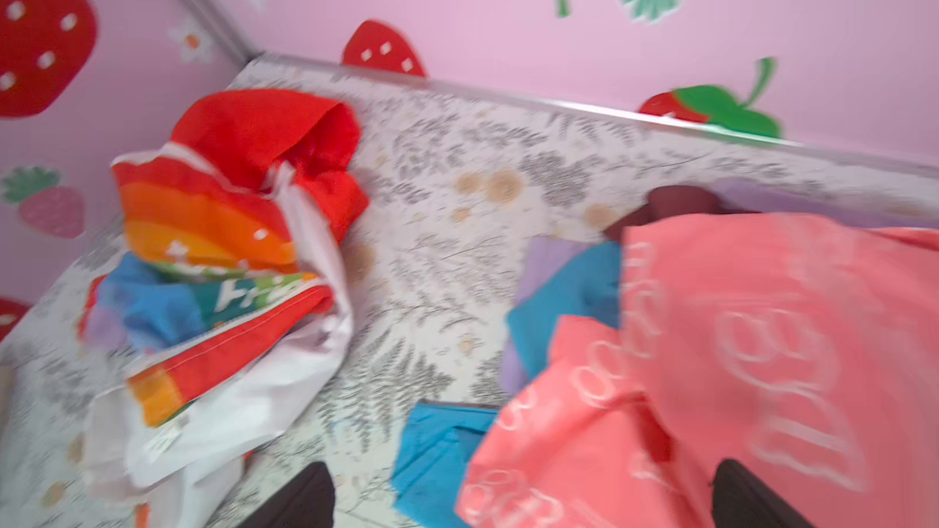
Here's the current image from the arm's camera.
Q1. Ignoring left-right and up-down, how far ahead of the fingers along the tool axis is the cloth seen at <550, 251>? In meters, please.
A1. 0.279 m

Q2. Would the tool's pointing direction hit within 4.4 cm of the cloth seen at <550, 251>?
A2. no

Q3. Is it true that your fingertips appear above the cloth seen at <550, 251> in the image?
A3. no

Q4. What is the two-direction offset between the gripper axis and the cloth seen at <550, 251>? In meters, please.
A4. 0.030 m right and 0.072 m down

